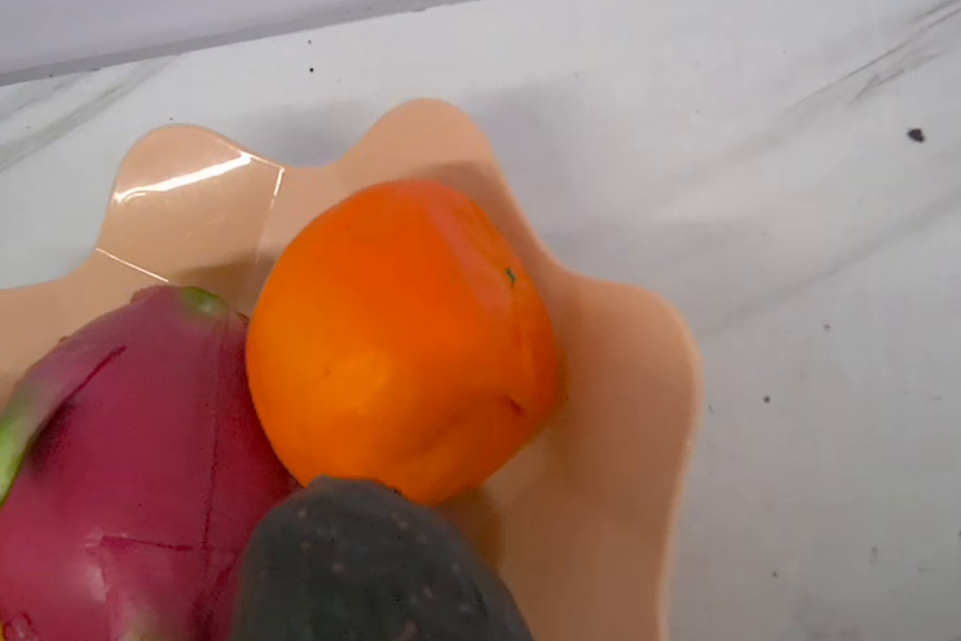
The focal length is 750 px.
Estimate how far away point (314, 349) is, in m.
0.167
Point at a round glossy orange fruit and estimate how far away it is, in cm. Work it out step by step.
Position in the image: (396, 339)
Endpoints: (319, 217), (473, 487)
Size in the image = √((473 − 319)² + (487 − 217)²) = 311 px
Actual size ≈ 7.0 cm
Distance = focal length × actual size / size in the image = 750 × 7.0 / 311 = 16.9 cm
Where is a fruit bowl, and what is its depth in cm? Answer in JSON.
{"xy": [568, 521], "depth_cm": 19.0}
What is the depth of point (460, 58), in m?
0.312
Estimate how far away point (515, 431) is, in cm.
17.8
